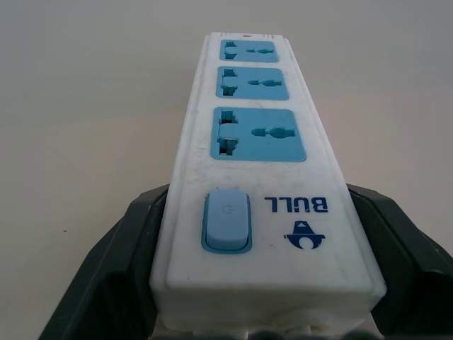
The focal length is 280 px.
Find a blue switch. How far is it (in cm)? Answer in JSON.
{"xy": [227, 226], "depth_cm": 6.8}
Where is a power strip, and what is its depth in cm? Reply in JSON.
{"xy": [263, 247], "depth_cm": 6.8}
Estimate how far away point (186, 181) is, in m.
0.08
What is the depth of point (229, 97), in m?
0.12
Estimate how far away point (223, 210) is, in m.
0.07
